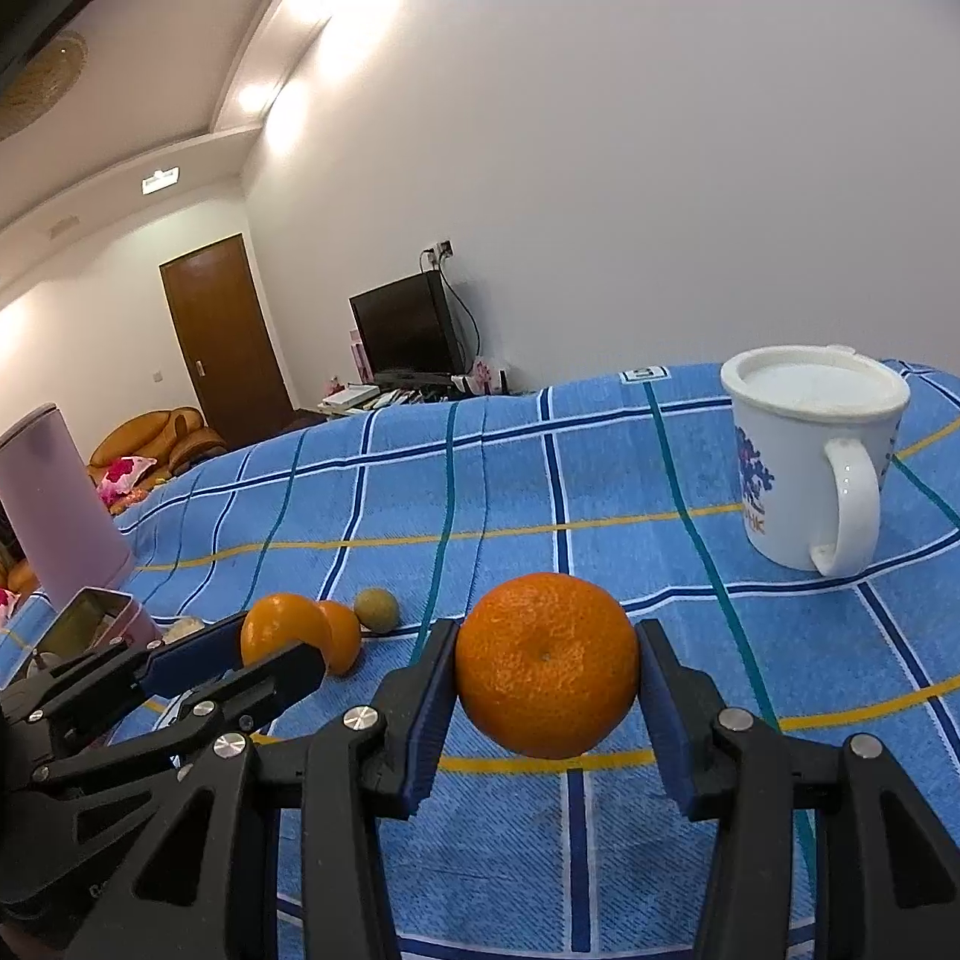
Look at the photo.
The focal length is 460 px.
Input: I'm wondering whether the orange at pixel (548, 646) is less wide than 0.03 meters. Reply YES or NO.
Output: NO
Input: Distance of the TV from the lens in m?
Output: approximately 1.786 meters
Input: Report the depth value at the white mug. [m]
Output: approximately 0.159 meters
